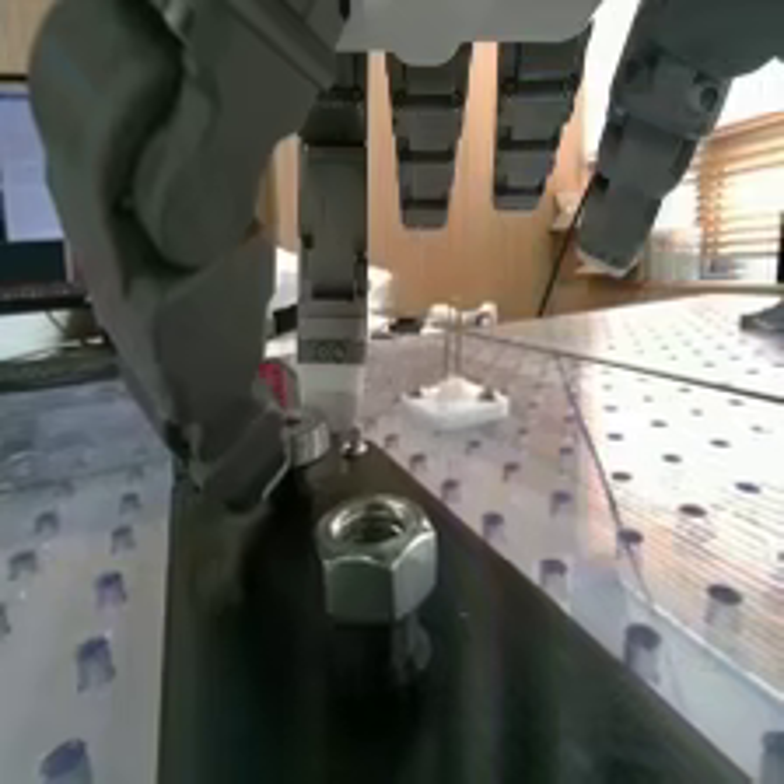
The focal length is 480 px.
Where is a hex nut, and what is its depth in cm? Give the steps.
Pixel: (379, 554)
Opposite edges: (323, 558), (435, 558)
Apparent size = 435 - 323 = 112 px
Real size: about 1.8 cm
Distance = focal length * real size / apparent size = 480 * 1.8 / 112 = 7.7 cm
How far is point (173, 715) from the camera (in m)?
0.074
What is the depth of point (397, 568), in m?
0.072
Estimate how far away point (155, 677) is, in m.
0.091
